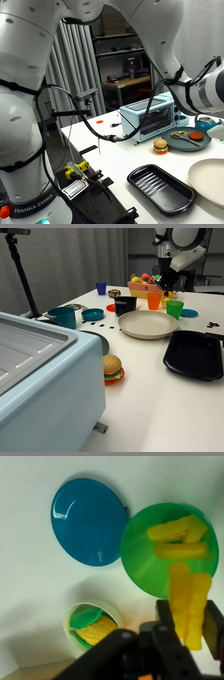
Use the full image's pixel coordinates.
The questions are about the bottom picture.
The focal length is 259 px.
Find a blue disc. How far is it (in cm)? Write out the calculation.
Pixel: (88, 523)
Edges: (77, 560), (97, 481)
Apparent span = √((97 - 77)² + (560 - 481)²) = 81 px
Real span ≈ 9.4 cm
Depth = focal length · real span / apparent span = 259 · 9.4 / 81 = 30.1 cm
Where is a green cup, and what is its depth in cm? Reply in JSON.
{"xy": [138, 551], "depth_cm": 22.4}
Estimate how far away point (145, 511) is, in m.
0.196
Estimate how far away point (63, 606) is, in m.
0.361
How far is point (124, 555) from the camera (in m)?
0.211
